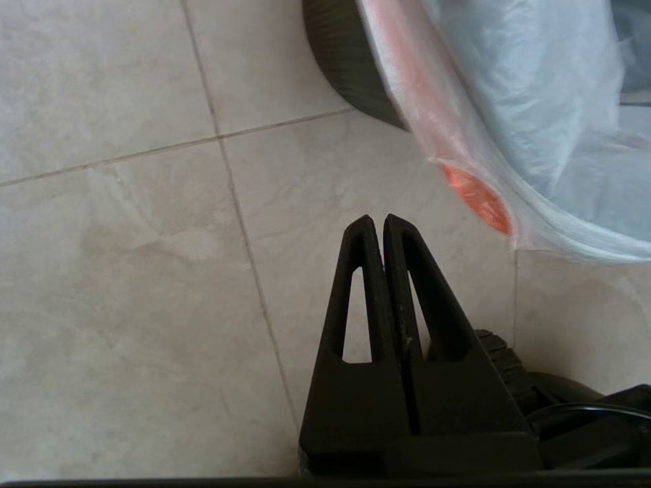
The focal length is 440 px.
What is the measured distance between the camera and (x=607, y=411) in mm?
366

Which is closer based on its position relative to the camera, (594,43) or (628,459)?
(594,43)

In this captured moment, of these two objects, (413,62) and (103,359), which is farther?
(103,359)

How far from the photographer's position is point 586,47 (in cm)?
13.4

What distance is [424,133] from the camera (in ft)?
0.49

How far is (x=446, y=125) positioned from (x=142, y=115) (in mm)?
286

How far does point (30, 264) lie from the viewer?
0.36 m

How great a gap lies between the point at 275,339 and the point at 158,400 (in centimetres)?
12.8

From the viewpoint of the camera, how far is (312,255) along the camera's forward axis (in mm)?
437

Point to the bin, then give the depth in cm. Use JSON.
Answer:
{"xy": [343, 60], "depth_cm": 30.7}

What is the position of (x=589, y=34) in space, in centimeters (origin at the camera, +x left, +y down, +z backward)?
(-8.2, -6.5, -13.4)

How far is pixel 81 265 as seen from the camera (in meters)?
0.38

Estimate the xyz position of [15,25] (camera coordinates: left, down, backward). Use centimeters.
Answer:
(21.5, -15.2, -31.3)

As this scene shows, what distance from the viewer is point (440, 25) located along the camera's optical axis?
12.4cm

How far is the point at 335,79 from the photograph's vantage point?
1.169 feet

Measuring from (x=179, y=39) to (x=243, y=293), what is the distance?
225 millimetres

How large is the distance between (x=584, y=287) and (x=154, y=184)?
21.79 inches

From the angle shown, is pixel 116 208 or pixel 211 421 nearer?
pixel 116 208
